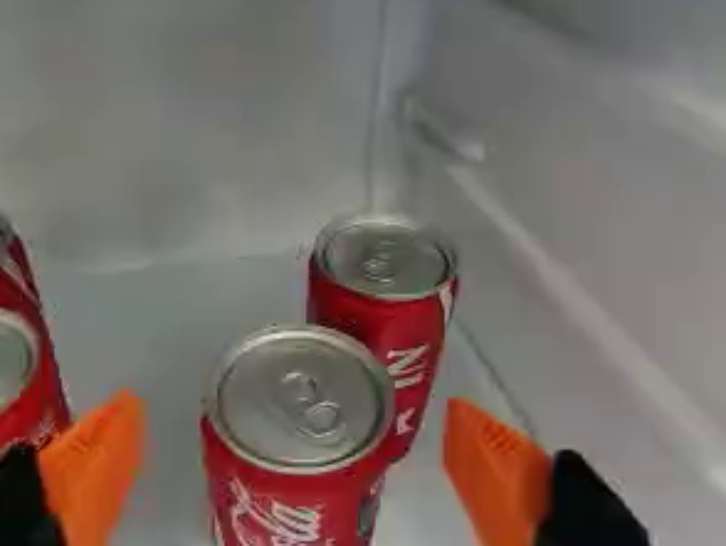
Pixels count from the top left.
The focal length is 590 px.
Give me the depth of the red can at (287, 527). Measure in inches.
6.1
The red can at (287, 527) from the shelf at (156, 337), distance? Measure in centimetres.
20.3
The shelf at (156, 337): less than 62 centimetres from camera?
Yes
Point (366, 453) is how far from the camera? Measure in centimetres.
15.1
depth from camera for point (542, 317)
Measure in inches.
10.7
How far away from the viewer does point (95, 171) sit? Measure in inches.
13.5
